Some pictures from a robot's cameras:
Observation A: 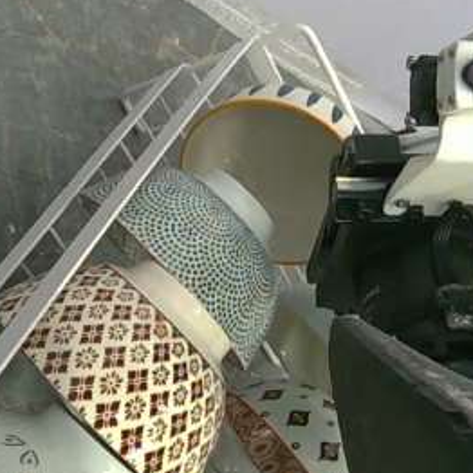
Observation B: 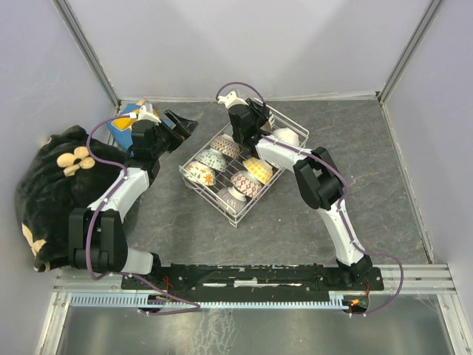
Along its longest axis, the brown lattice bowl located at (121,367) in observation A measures 8.1cm.
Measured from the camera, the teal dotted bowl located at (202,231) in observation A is 29.6cm away.
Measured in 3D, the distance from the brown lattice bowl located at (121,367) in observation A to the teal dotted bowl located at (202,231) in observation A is 7.6cm.
